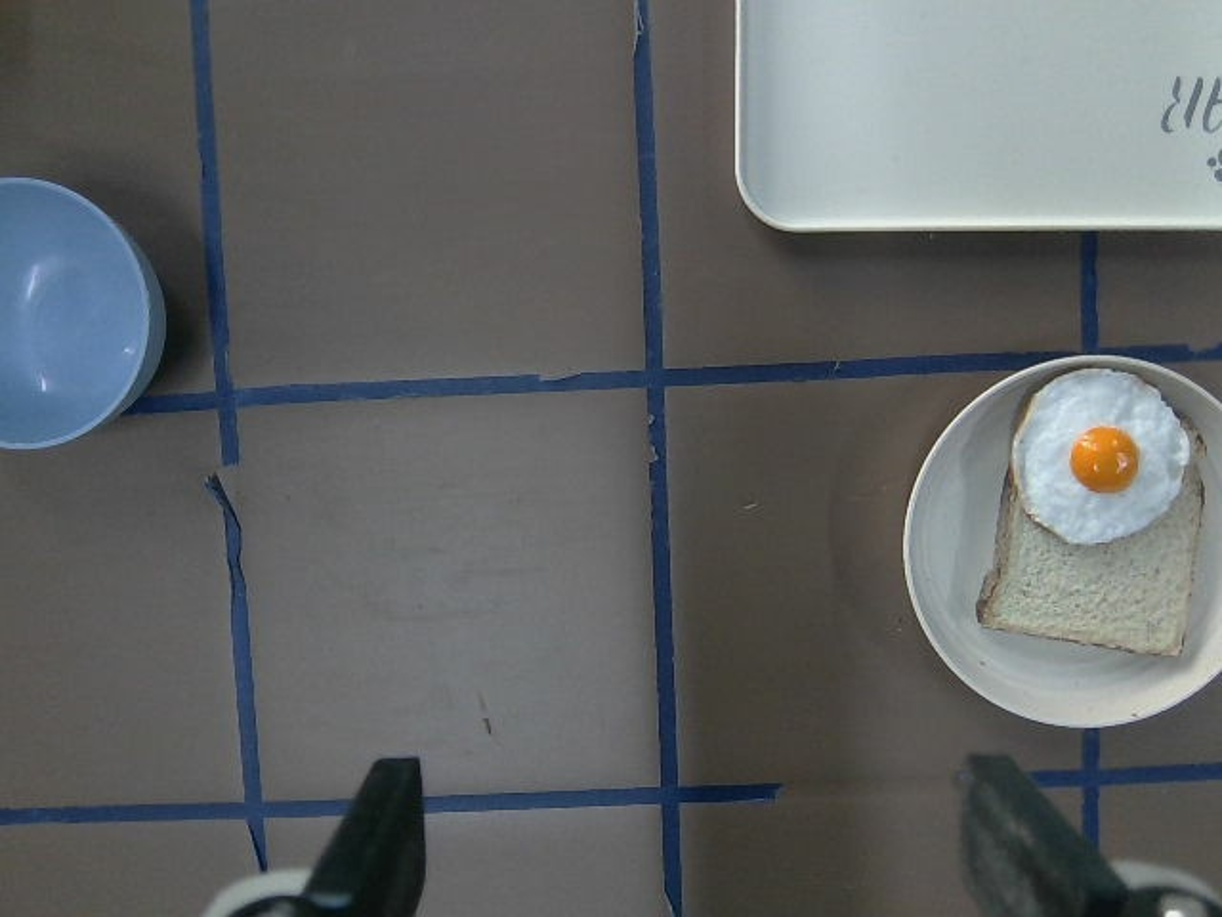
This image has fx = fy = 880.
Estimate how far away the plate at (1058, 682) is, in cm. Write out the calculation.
Physical span ≈ 19.8 cm
Edge pixels: (1062, 360), (1062, 725)
Apparent span = 725 - 360 = 365 px
Distance from the camera = focal length * physical span / apparent span = 880 * 19.8 / 365 = 47.7 cm
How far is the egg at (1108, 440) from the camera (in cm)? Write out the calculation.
Physical span ≈ 9.0 cm
Edge pixels: (1050, 528), (1147, 383)
Apparent span = sqrt((1147 - 1050)^2 + (528 - 383)^2) = 174 px
Distance from the camera = focal length * physical span / apparent span = 880 * 9.0 / 174 = 45.5 cm
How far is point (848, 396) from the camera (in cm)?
48.8
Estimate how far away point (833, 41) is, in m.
0.474
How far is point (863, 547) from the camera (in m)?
0.494
